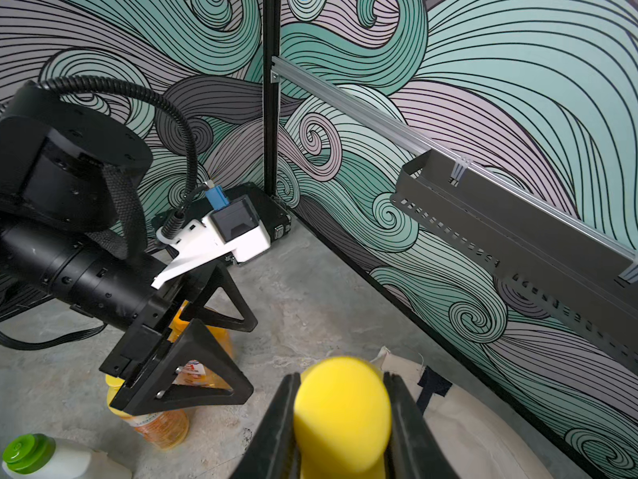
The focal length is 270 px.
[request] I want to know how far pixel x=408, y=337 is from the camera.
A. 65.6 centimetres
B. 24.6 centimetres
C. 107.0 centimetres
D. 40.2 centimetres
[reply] A
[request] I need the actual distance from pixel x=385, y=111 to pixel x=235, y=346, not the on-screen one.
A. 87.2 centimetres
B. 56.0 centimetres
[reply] B
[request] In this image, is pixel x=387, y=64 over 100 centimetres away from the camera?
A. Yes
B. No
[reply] B
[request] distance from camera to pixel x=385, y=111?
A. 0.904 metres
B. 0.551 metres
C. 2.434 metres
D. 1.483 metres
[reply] B
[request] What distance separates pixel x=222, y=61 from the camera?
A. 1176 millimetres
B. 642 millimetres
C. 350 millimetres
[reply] B
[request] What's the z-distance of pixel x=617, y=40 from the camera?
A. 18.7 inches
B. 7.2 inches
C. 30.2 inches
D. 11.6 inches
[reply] D
